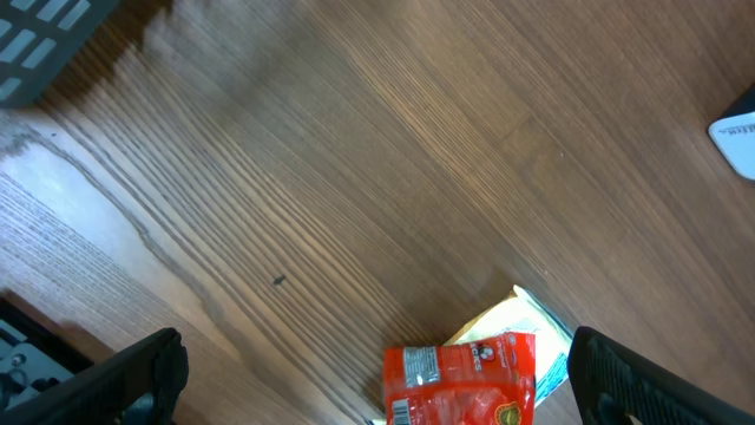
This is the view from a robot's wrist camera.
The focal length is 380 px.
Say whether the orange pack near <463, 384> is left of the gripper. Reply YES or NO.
NO

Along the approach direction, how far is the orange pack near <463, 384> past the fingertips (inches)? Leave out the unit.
6.6

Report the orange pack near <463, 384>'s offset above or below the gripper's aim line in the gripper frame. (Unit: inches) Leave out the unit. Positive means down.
+8.4

